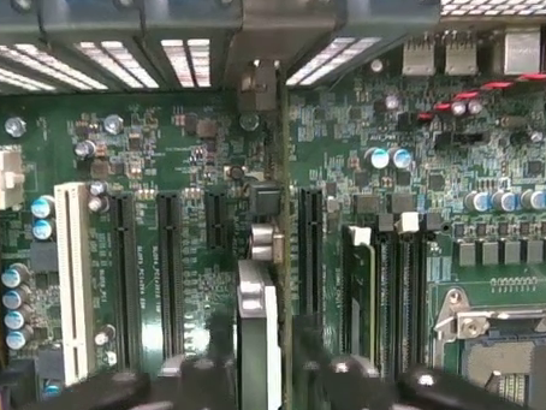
From where the camera stands, is the spot at (108, 69) or the spot at (460, 83) closer? The spot at (108, 69)
How much distance separates the camera from the spot at (326, 325)? (Unit: cm) 21.9 cm
Need depth of the spot at (158, 125) from the camera. (Unit: cm) 20.0 cm
In this picture, how far from the camera is the spot at (143, 355)? (Unit: cm) 21.0 cm
